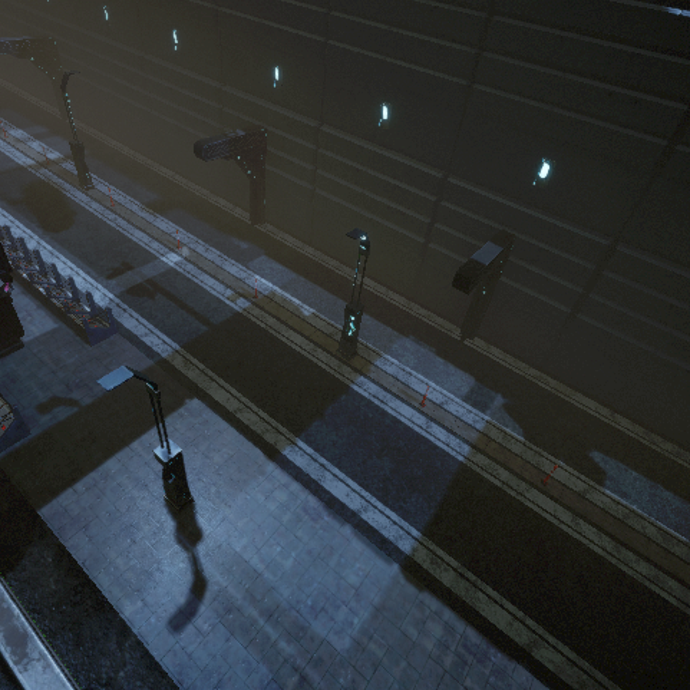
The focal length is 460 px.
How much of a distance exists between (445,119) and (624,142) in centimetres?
563

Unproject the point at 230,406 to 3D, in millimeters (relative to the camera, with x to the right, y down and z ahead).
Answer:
(-3748, 1933, 15268)

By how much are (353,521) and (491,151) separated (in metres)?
12.4

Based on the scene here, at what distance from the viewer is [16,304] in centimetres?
1727

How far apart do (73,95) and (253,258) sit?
786 inches

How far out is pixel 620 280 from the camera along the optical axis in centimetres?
1444

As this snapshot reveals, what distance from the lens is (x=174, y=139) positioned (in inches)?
979

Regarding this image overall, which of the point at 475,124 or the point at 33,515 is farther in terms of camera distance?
the point at 475,124

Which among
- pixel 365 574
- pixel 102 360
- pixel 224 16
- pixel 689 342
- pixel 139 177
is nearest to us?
pixel 365 574

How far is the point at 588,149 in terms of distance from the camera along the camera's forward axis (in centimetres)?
1298

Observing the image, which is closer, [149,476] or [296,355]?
[149,476]

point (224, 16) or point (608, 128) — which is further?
point (224, 16)

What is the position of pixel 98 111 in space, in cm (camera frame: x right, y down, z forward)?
(-1576, -1500, 2807)

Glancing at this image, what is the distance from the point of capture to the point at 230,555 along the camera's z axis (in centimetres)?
1215

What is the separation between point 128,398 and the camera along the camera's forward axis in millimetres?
15017

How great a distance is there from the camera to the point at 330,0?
15.2 meters

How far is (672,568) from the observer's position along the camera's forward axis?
13.3m

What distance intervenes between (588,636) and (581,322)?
30.1 ft

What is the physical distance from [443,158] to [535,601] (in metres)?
13.8

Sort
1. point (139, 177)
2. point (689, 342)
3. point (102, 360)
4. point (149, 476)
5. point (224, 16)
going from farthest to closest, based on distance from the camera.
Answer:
point (139, 177) > point (224, 16) > point (102, 360) > point (689, 342) > point (149, 476)

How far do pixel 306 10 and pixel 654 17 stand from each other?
37.2 ft

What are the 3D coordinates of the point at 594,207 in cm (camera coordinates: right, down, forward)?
(776, -433, 1389)

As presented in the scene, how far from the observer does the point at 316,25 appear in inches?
626
